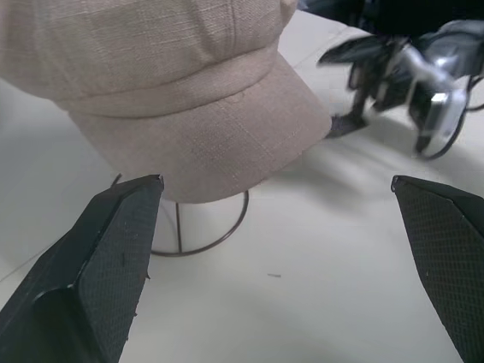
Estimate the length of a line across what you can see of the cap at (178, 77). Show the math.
Physical span ≈ 17.1 cm
Opposite edges: (1, 77), (298, 77)
Span in pixels = 298 − 1 = 297 px
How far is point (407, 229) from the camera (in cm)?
9.8
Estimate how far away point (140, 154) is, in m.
0.189
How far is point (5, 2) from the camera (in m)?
0.142
